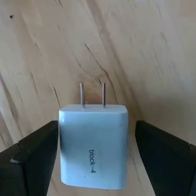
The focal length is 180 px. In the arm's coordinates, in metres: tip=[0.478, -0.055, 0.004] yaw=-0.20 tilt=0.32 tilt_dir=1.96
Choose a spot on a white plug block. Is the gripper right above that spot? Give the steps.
White plug block: at (93, 146)
Spot straight below the gripper: (101, 130)
Error right in the image ~ -0.002 m
Error up in the image ~ -0.005 m
Image right, in the arm's axes = (cos(yaw), sin(yaw)) = (cos(-0.20), sin(-0.20)) = (0.980, -0.199)
Image up, in the arm's axes = (-sin(yaw), cos(yaw)) = (0.199, 0.980)
Move = error right * image right + error up * image up = -0.002 * (0.980, -0.199) + (-0.005) * (0.199, 0.980) = (-0.003, -0.005) m
Target = tip + move = (0.478, -0.055) + (-0.003, -0.005) = (0.475, -0.060) m
Distance to move = sqrt((-0.003)**2 + (-0.005)**2) = 0.006 m
Lined up (within 0.02 m)? 0.006 < 0.02, so yes
